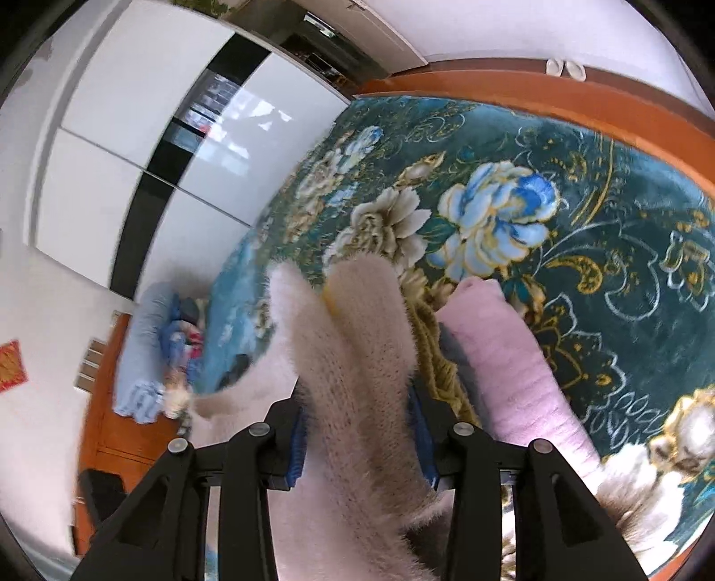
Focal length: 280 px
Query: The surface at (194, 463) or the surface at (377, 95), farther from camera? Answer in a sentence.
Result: Of the surface at (194, 463) and the surface at (377, 95), the more remote from the camera is the surface at (377, 95).
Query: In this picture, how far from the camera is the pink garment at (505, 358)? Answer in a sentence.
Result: The distance between the lens and the pink garment at (505, 358) is 8.0 in.
